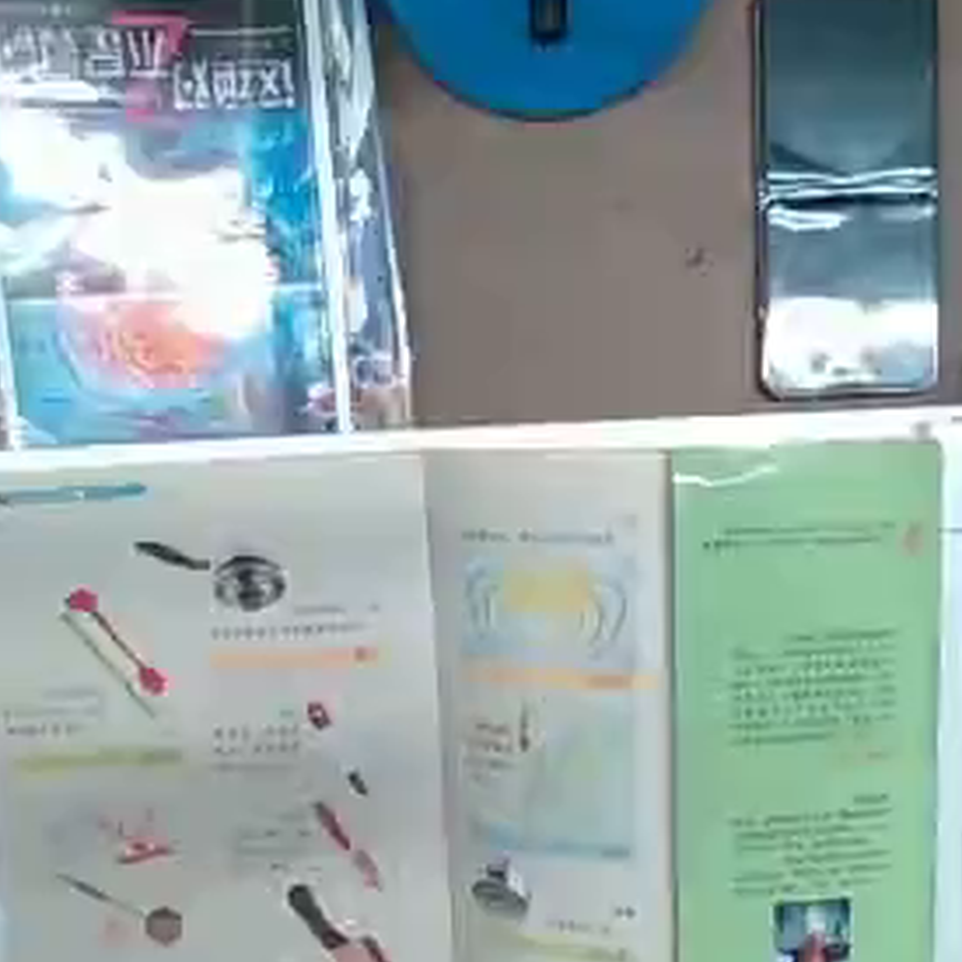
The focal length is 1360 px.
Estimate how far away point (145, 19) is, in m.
0.531
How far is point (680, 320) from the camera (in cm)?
57.4
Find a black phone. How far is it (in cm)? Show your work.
Location: (844, 50)
Edge pixels: (755, 189), (941, 187)
Apparent size = √((941 - 755)² + (189 - 187)²) = 186 px
Physical size ≈ 7.6 cm
Distance = focal length × physical size / apparent size = 1360 × 7.6 / 186 = 55.6 cm
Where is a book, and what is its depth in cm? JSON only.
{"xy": [477, 771], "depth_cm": 46.1}
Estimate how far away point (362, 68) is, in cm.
55.0
